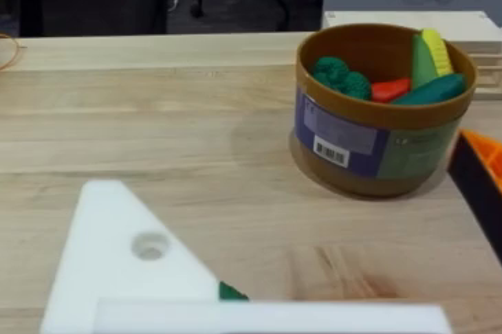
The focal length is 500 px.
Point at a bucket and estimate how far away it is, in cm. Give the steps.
Location: (372, 146)
Opposite edges: (296, 107), (463, 113)
Size in the image = sqrt((463 - 296)^2 + (113 - 107)^2) = 167 px
Actual size ≈ 12.2 cm
Depth = focal length * actual size / size in the image = 500 * 12.2 / 167 = 36.5 cm
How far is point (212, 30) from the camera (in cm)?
254.5
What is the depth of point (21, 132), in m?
0.493
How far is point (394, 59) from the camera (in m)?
0.456
